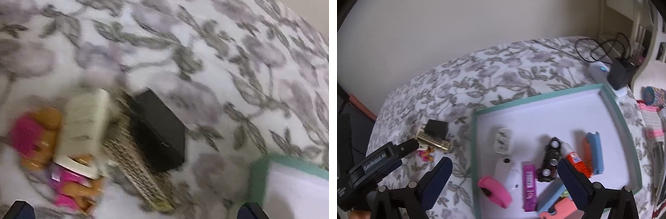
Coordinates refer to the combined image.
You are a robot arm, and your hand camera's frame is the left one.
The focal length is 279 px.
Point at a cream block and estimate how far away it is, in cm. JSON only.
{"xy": [83, 126], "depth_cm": 17.1}
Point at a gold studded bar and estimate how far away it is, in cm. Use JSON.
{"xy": [138, 176], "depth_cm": 18.1}
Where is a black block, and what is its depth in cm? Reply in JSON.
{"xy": [157, 130], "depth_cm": 18.3}
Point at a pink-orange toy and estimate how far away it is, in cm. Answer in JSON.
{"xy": [36, 137], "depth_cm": 17.5}
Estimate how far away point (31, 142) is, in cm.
17.4
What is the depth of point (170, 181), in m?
0.216
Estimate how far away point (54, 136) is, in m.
0.180
